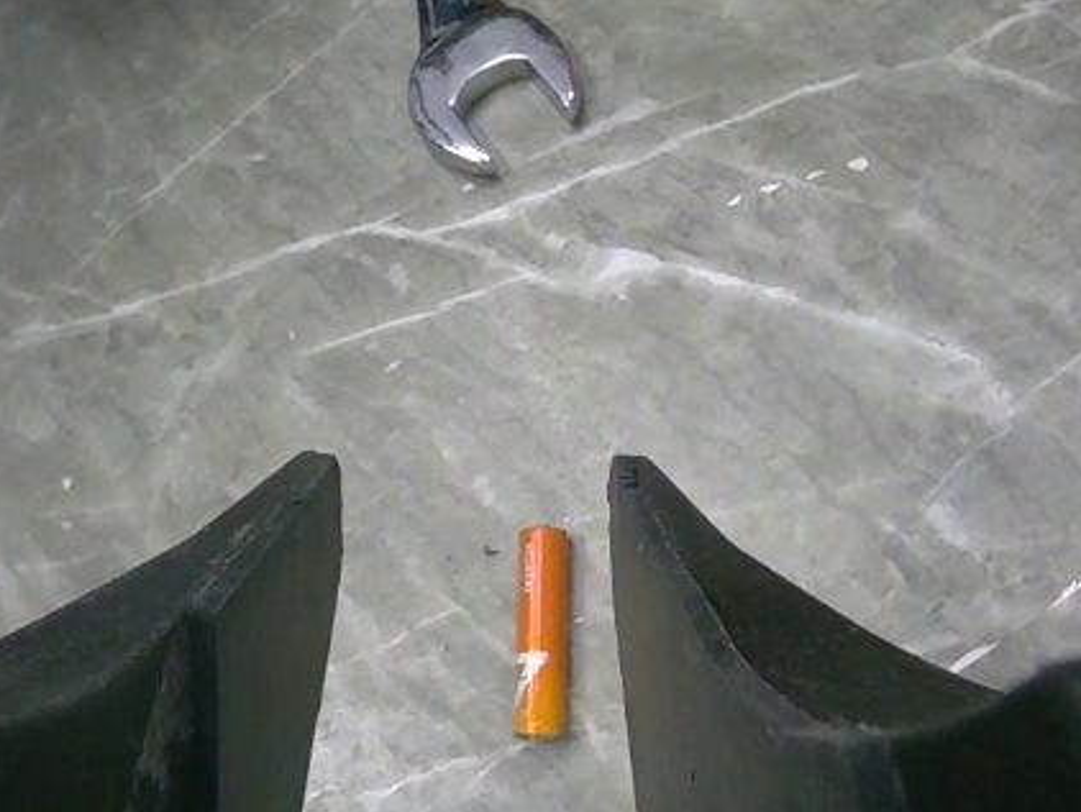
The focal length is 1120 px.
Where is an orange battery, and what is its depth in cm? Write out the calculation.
Location: (549, 554)
Endpoints: (540, 739), (545, 526)
Size in the image = sqrt((545 - 540)^2 + (739 - 526)^2) = 213 px
True size: about 4.3 cm
Depth = focal length * true size / size in the image = 1120 * 4.3 / 213 = 22.6 cm
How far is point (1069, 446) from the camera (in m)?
0.226
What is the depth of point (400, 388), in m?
0.268
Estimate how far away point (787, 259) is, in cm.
25.6
